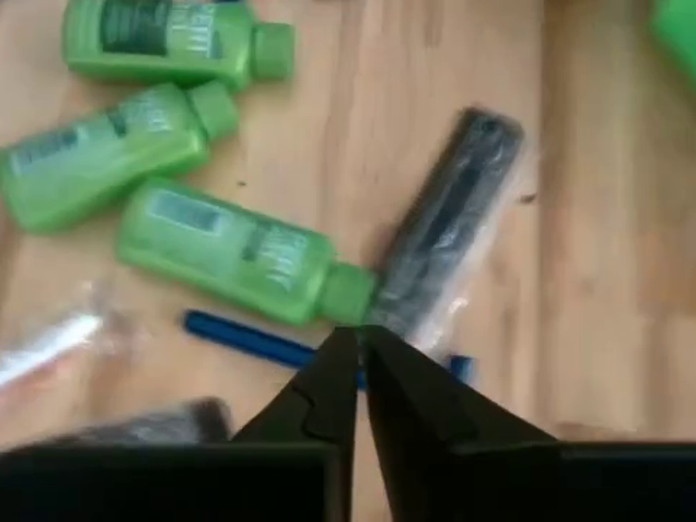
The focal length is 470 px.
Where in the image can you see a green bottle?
(239, 254)

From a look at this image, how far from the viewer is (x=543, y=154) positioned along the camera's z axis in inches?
9.01

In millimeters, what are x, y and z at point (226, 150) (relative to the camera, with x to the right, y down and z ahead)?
(-56, -51, 213)

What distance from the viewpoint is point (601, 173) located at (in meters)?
0.229

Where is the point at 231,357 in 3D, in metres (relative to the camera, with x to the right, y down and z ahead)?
(-0.048, 0.039, 0.190)

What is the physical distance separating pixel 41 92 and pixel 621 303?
0.282 metres

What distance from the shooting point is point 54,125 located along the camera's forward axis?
0.690 ft

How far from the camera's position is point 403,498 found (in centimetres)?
7.6

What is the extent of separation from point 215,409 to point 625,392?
0.167 meters

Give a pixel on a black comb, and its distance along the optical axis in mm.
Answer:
(442, 218), 207 mm

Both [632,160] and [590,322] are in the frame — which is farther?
[632,160]

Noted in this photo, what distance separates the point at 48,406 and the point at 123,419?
0.100ft

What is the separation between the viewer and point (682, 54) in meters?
0.238

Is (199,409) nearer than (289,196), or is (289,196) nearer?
(199,409)

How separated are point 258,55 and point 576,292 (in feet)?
0.572

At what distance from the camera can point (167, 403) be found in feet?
0.599

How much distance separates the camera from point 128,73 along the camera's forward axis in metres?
0.201

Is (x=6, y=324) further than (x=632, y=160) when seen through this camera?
No

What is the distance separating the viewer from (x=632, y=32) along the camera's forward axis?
25.2cm
